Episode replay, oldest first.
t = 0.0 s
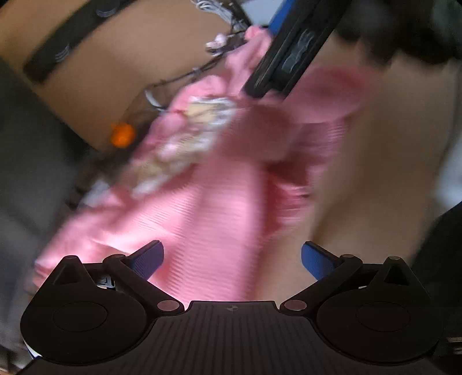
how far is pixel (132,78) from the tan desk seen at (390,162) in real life 53.3 centimeters
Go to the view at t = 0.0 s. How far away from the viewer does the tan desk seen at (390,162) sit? 15.0 centimeters
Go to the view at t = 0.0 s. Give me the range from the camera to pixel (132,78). 43.8 centimeters
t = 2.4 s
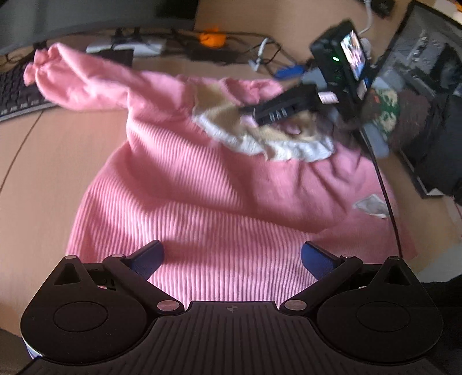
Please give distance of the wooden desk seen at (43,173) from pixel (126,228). 14.1 centimeters
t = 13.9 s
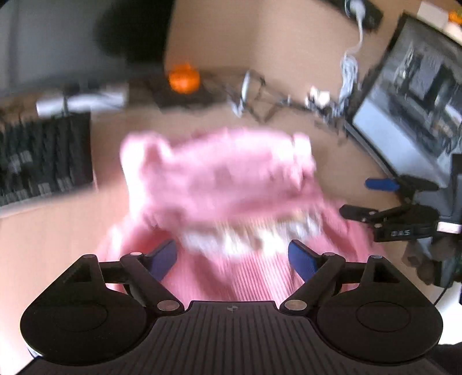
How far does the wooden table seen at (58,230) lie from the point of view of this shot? 17.2 centimeters
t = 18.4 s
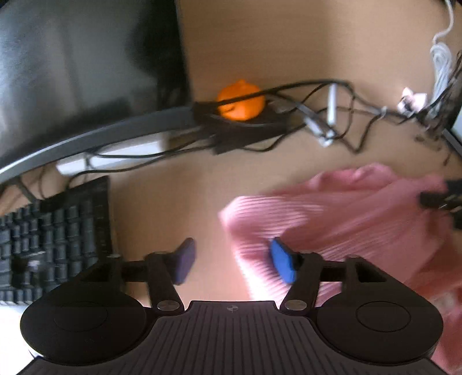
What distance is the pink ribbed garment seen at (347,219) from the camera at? 16.2 centimeters
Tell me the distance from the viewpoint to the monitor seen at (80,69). 11.6 centimeters
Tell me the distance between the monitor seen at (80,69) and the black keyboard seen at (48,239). 16.0 centimeters
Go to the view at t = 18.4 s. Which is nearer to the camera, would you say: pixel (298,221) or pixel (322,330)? pixel (322,330)
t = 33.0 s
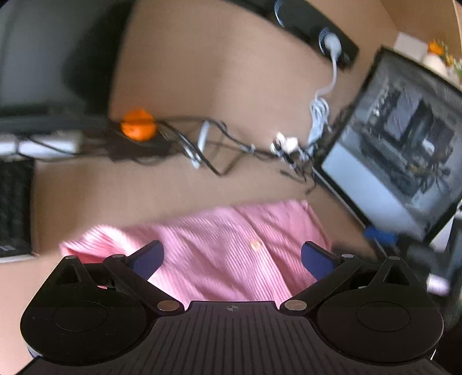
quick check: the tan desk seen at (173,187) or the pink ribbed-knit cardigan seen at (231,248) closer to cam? the pink ribbed-knit cardigan
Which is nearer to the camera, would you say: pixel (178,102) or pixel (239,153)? pixel (178,102)
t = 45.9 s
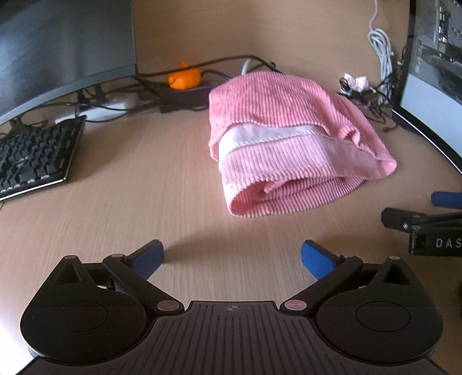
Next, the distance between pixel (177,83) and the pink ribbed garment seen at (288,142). 24.9 centimeters
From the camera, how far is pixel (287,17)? 30.2 centimeters
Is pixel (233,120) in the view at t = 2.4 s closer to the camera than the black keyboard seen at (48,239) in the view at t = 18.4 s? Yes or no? no
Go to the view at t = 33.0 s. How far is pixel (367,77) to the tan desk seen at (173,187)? 49.7 centimeters
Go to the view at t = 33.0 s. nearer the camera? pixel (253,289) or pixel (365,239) pixel (253,289)
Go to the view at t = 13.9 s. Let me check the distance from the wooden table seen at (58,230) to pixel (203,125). 27.2 centimeters
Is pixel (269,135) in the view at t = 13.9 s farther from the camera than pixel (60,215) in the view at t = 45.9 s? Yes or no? yes
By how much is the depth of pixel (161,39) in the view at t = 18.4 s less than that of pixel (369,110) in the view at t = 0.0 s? 6.7 centimeters
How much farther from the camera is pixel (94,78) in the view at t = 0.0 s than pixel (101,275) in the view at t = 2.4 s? 30.5 centimeters
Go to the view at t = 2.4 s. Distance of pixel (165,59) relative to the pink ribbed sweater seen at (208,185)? 34.0 centimeters
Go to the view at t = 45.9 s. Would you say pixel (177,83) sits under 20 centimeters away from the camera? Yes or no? no
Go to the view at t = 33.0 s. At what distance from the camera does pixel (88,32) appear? 14.3 centimeters
